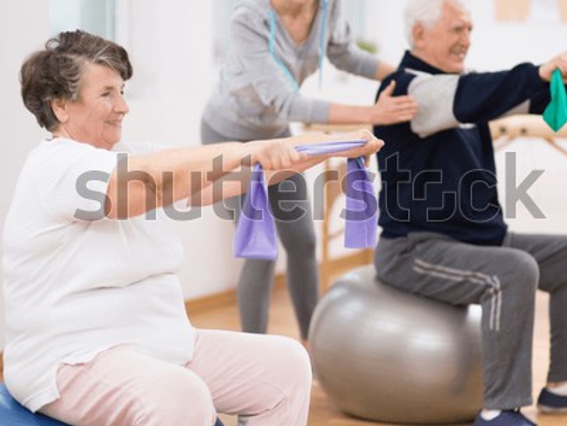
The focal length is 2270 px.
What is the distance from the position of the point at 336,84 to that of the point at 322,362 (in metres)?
4.51

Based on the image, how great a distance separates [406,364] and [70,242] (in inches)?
77.7

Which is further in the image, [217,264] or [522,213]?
[522,213]

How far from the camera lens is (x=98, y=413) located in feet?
12.5

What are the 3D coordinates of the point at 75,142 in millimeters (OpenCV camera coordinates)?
(-358, -121, 3911)

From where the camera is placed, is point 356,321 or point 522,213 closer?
point 356,321

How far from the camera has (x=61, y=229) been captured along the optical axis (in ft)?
12.7

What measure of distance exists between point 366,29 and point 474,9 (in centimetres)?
55

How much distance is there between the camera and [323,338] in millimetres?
5956

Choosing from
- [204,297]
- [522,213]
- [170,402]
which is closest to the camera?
[170,402]

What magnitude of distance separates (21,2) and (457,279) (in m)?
1.80

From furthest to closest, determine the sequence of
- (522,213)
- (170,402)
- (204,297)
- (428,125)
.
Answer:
1. (522,213)
2. (204,297)
3. (428,125)
4. (170,402)

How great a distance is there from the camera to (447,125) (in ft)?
18.5

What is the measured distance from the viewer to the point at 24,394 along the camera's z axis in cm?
397

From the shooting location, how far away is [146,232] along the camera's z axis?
13.2ft

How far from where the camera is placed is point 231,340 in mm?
4157

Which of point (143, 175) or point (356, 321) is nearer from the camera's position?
point (143, 175)

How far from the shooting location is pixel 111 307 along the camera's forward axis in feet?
12.8

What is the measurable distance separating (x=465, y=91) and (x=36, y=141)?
1902 mm

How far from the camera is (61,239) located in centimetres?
388

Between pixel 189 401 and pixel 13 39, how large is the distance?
322 centimetres

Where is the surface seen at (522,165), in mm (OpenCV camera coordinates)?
(1134, -225, 10754)

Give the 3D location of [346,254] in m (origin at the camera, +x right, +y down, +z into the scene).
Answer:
(0.29, 0.19, 10.44)
